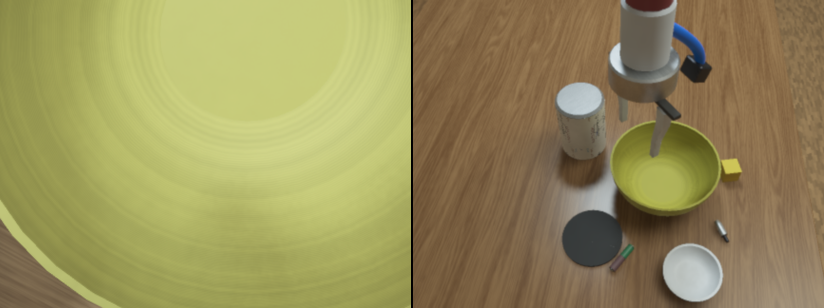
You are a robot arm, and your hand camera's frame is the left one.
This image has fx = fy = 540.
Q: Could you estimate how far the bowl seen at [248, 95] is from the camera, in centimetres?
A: Around 19.2 centimetres.
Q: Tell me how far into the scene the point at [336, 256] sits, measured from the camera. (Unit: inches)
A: Maybe 7.1 inches.
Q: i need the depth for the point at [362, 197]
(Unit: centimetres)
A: The point at [362, 197] sits about 18.7 centimetres away.
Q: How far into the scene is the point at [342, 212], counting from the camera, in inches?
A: 7.4 inches, roughly.
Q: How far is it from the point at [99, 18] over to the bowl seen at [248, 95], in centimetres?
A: roughly 5.9 centimetres
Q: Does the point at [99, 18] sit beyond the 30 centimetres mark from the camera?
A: no
